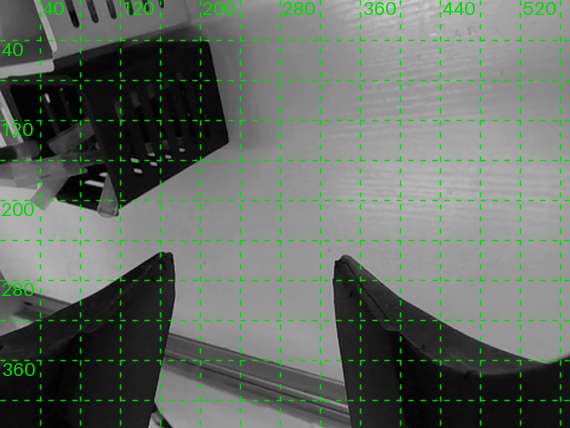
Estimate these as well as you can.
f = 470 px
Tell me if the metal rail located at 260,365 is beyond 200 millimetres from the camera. Yes
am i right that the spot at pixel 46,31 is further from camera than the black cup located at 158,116 No
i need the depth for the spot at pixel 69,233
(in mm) Approx. 581 millimetres
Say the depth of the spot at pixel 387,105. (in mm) Approx. 269 millimetres
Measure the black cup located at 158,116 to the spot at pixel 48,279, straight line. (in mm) Approx. 515 millimetres
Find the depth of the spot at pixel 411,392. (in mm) Approx. 68 millimetres
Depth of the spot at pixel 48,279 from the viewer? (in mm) Approx. 696 millimetres
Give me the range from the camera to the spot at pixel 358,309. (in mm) Approx. 106 millimetres
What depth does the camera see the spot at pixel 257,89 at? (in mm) Approx. 314 millimetres
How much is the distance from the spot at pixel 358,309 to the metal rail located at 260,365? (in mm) Approx. 401 millimetres
